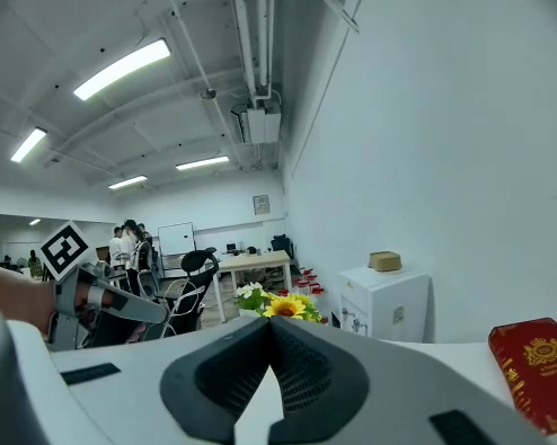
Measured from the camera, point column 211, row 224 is 16 feet away.
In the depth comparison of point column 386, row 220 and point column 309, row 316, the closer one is point column 309, row 316.
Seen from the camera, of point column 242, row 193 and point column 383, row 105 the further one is point column 242, row 193.
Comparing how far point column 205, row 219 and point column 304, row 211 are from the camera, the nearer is point column 304, row 211.
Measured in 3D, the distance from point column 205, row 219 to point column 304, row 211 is 11 feet.
